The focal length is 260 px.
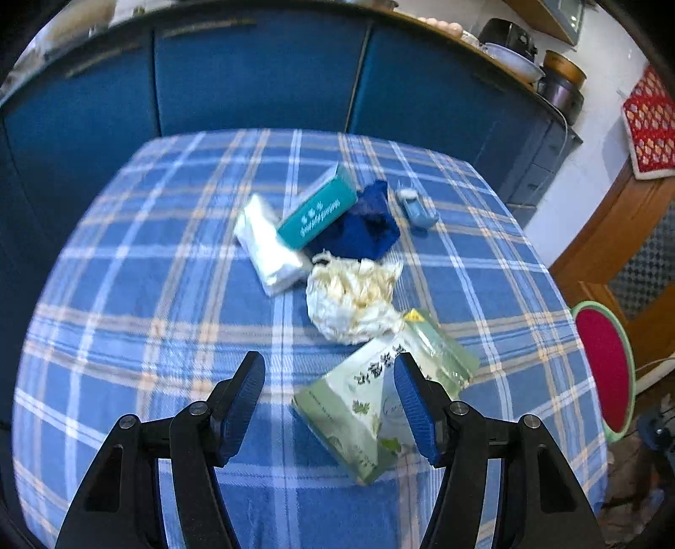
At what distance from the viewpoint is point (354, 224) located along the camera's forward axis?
18.5 cm

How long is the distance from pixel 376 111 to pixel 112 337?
0.586 metres

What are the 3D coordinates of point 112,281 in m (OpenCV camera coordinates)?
(-0.179, -0.006, 0.156)

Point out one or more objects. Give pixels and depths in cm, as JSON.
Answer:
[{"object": "green packet", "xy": [379, 401], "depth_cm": 11.7}, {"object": "checked tablecloth", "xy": [176, 296], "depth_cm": 16.0}]

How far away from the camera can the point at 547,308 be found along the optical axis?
208 millimetres

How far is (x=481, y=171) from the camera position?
2.377ft

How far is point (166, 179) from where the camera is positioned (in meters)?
0.239

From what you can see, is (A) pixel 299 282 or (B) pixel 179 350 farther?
(A) pixel 299 282

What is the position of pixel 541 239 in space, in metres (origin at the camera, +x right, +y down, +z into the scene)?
(1.195, -0.282, 1.109)

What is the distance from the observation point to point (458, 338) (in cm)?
17.3

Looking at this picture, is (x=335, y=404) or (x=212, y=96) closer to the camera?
(x=335, y=404)

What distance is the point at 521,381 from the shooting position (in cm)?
15.6

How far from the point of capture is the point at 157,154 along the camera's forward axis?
276 mm

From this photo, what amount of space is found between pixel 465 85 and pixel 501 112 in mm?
196

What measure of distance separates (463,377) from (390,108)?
560 millimetres

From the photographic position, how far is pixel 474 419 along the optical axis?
6.7 centimetres

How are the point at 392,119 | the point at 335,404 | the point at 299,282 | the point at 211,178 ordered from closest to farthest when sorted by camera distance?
1. the point at 335,404
2. the point at 299,282
3. the point at 211,178
4. the point at 392,119

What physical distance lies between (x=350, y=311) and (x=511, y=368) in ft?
0.476
